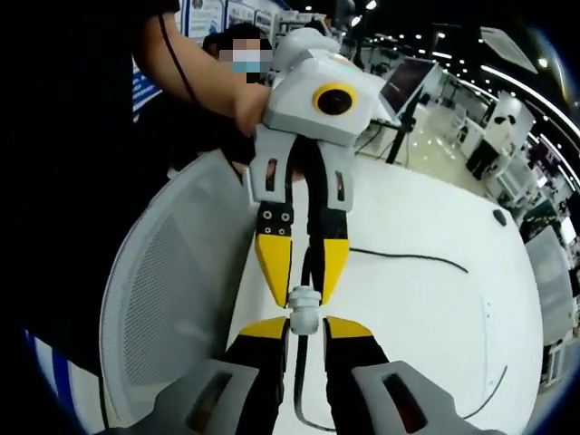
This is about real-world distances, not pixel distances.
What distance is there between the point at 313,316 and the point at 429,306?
33.3cm

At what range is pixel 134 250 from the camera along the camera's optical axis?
0.18 metres

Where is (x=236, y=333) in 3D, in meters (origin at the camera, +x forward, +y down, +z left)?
(0.259, 0.170, 0.099)

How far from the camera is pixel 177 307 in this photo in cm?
23.1

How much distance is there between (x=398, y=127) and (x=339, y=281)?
0.47m

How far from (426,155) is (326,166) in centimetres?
312.7

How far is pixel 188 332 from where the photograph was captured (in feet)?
0.78

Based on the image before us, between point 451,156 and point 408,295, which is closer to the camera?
point 408,295

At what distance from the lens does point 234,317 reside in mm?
274

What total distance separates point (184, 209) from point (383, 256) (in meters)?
0.37

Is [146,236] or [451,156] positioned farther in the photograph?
[451,156]

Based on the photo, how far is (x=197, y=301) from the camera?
0.872ft

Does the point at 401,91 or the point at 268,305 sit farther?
the point at 401,91

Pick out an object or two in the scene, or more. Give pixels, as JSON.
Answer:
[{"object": "cable", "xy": [299, 385]}]

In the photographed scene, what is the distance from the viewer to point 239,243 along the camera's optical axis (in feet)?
1.17

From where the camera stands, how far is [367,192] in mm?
470

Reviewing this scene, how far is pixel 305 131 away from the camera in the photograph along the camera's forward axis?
0.433ft

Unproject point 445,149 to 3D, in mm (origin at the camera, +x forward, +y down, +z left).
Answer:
(2674, -1473, -2822)
